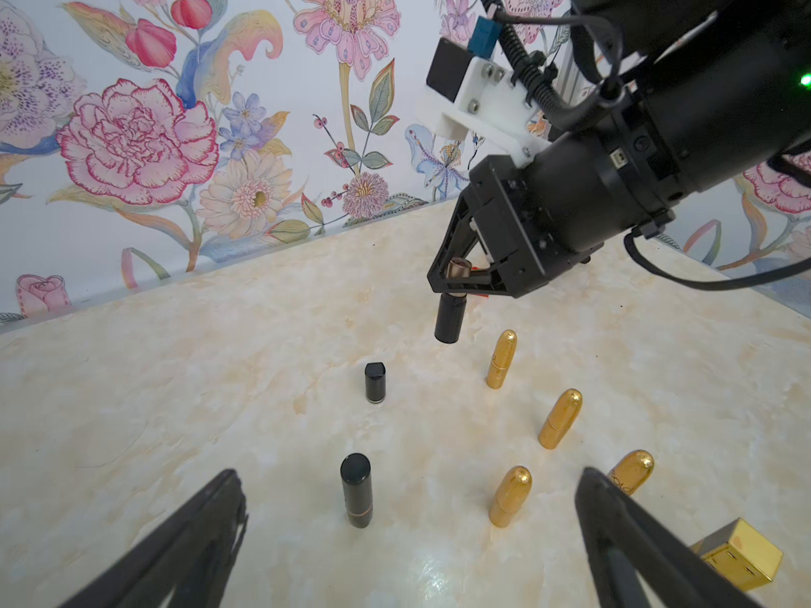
- How far do I need to slide sideways to line up with the gold lipsticks? Measure in centimeters. Reply in plain English.
- Around 8.9 cm to the right.
- How far do I need to slide sideways to line up with the cap? Measure in centimeters. Reply in plain English.
- Around 3.4 cm to the left.
- How far ahead, along the approach direction, is the cap from the gripper fingers? Measure in centimeters. Reply in plain English.
- The cap: 19.7 cm.
- How far is the gold lipsticks from me, looking through this camera? Measure in centimeters. Reply in plain English.
- Around 33.9 cm.
